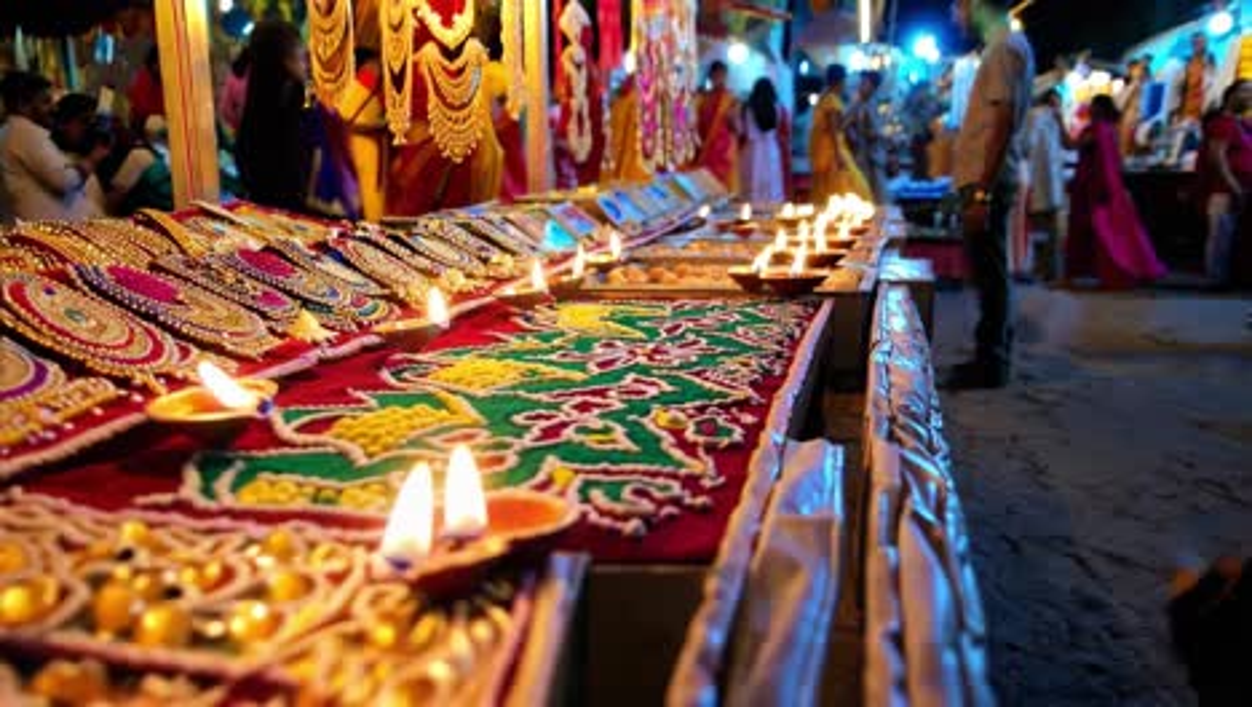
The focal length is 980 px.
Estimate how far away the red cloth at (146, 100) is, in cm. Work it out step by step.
Edges: (140, 69), (143, 124)
True size ≈ 25.8 cm
Apparent size = √((143 - 140)² + (124 - 69)²) = 55 px
Depth = focal length × true size / apparent size = 980 × 25.8 / 55 = 459.7 cm
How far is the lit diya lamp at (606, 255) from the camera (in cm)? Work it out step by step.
Edges: (589, 267), (622, 235)
True size ≈ 12.8 cm
Apparent size = √((622 - 589)² + (267 - 235)²) = 46 px
Depth = focal length × true size / apparent size = 980 × 12.8 / 46 = 272.7 cm
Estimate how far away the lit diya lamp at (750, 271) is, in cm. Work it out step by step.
Edges: (729, 276), (773, 248)
True size ≈ 11.9 cm
Apparent size = √((773 - 729)² + (276 - 248)²) = 52 px
Depth = focal length × true size / apparent size = 980 × 11.9 / 52 = 224.3 cm
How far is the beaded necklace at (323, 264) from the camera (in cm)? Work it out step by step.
Edges: (276, 241), (381, 296)
True size ≈ 24.9 cm
Apparent size = √((381 - 276)² + (296 - 241)²) = 119 px
Depth = focal length × true size / apparent size = 980 × 24.9 / 119 = 205.1 cm
